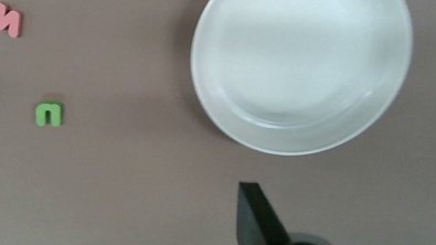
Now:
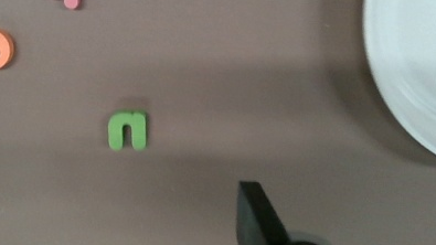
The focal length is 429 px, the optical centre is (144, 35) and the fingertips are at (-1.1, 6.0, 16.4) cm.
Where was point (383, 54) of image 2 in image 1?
[204, 73]
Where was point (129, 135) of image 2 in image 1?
[49, 117]
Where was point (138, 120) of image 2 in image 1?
[55, 108]
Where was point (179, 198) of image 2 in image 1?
[82, 156]
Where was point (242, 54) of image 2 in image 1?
[124, 70]
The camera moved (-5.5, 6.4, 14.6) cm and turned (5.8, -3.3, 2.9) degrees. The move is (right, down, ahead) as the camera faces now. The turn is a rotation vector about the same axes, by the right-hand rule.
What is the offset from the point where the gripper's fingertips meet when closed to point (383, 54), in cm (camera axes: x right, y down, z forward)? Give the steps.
In image 1: (204, 73)
Lens distortion: small
With the camera's turn undone = (204, 73) rotated by (-5.8, 3.3, -2.9) degrees = (233, 114)
Disparity in x = 233 - 383 = -150 px
Pixels from centre = 233 - 144 = 89 px
Depth = (focal length * move right - pixels from centre * move ahead) / disparity = (429 * (-5.5) - 89 * 14.6) / (-150) = (-2359.5 - 1299.4) / (-150) = -3658.9 / (-150) = 24.4 cm
Right of the camera: about 13.8 cm
Down from the camera: about 1.1 cm
From the fingertips = (right, down, depth) - fingertips = (13.8, 1.1, 24.4) - (-1.1, 6.0, 16.4) = (14.9, -4.9, 8.0) cm
Between the fingers? no
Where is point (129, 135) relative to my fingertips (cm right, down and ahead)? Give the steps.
In image 1: (49, 117)
Lens distortion: small
With the camera's turn undone = (49, 117) rotated by (-5.8, 3.3, -2.9) degrees = (78, 166)
Disparity in x = 78 - 129 = -51 px
Pixels from centre = 78 - 144 = -66 px
Depth = (focal length * move right - pixels from centre * move ahead) / disparity = (429 * (-5.5) - (-66) * 14.6) / (-51) = (-2359.5 - (-963.6)) / (-51) = -1395.9 / (-51) = 27.4 cm
Right of the camera = (x - centre x) * depth / focal length = (129 - 144) * 27.4 / 429 = -1.0 cm
Down from the camera = (y - centre y) * depth / focal length = (135 - 35) * 27.4 / 429 = 6.4 cm
From the fingertips = (right, down, depth) - fingertips = (-1.0, 6.4, 27.4) - (-1.1, 6.0, 16.4) = (0.1, 0.4, 11.0) cm
Between the fingers? no
